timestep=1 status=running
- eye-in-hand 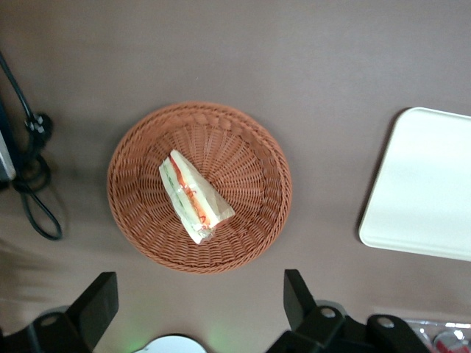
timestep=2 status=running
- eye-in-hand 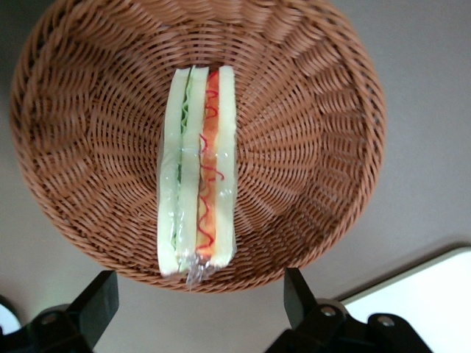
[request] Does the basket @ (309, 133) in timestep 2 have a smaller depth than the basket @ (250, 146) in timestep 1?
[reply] yes
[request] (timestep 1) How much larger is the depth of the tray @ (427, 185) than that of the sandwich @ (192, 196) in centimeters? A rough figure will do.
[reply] 10 cm
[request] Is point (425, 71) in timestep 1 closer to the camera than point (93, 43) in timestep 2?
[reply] no
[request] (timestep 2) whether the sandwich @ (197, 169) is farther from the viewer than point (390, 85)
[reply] no
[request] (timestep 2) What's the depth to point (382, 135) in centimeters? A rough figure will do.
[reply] 23 cm
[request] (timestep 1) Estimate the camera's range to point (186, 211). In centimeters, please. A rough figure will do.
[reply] 42 cm
